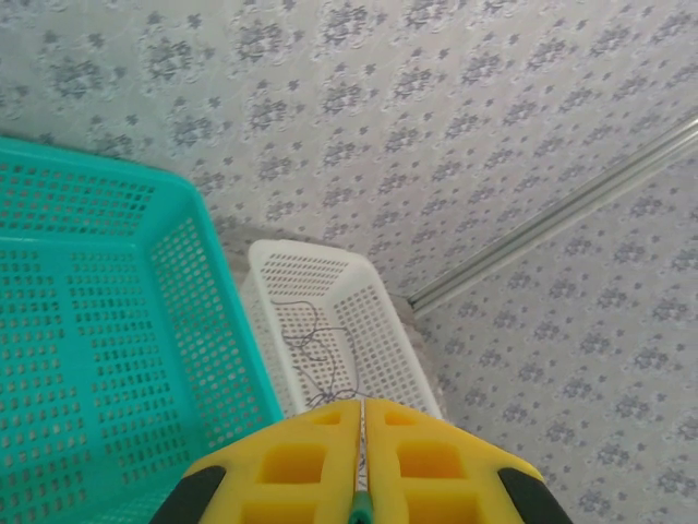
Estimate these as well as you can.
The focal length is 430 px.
Input: Give me the range from the camera to the spot at pixel (341, 141). A rough figure will do.
Output: 55 cm.
Input: Can you estimate how far the spot at pixel (591, 432) is from the spot at pixel (611, 107)? A rough figure will do.
Output: 54 cm.
Input: Which of the two, the spot at pixel (70, 493) or the spot at pixel (611, 107), is further from the camera?
Output: The spot at pixel (611, 107).
Input: what depth is the spot at pixel (69, 35) at
A rough figure will do.
Output: 37 cm.
